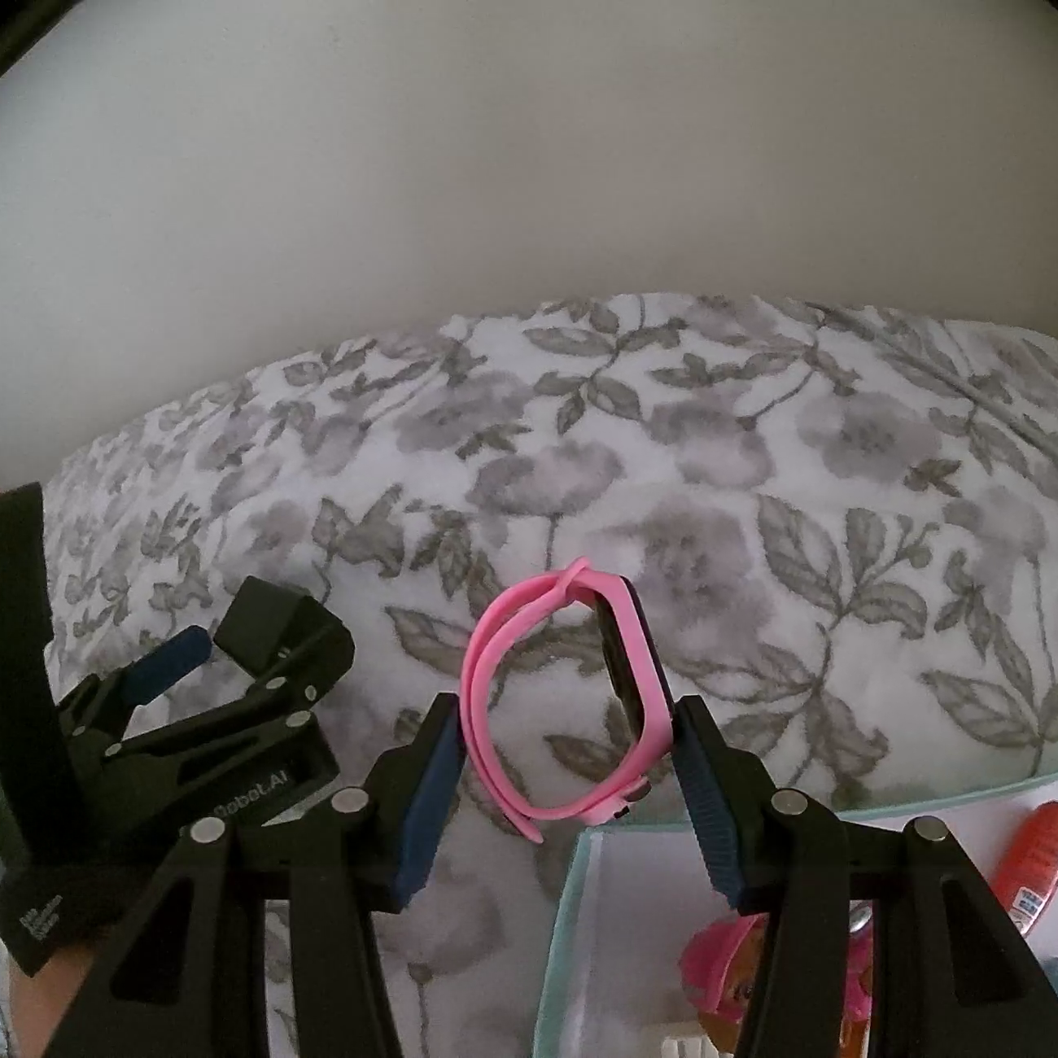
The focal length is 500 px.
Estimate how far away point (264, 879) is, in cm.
6.1
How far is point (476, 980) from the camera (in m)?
0.13
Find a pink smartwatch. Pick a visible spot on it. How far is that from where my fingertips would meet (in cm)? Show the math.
Where the fingertips would meet: pixel (567, 711), depth ≈ 12.9 cm
Pink smartwatch: pixel (520, 608), depth ≈ 12.3 cm
Forward = object depth − fingertip depth = 12.3 − 12.9 = -0.6 cm
Right of the fingertips ≈ -1.2 cm
Down from the fingertips ≈ -2.8 cm
Total distance = √(forward² + right² + down²) = √((-0.6)² + (-1.2)² + (-2.8)²) = 3.1 cm
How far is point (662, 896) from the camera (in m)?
0.13
